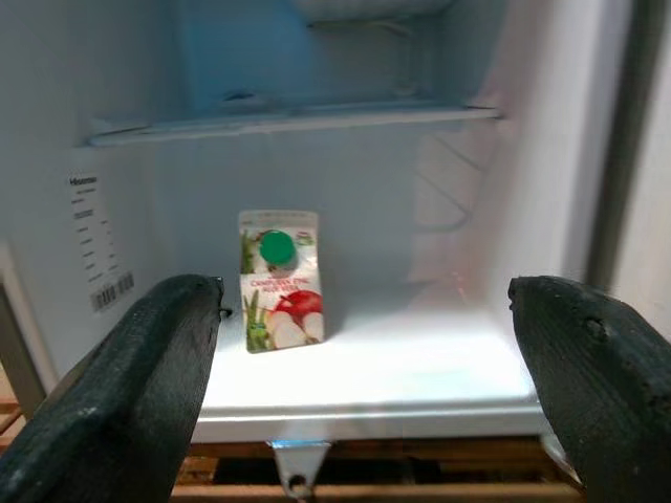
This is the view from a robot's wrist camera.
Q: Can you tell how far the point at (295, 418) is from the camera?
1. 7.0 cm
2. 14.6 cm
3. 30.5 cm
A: 3
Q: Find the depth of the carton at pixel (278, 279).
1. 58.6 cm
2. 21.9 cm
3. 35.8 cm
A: 3
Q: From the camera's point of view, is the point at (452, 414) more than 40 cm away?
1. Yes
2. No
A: 2
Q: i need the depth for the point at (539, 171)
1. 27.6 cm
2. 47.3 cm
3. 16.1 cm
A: 1
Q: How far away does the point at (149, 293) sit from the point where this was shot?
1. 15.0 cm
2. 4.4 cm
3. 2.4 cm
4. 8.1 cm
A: 4
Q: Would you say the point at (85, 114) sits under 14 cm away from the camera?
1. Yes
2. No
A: 2
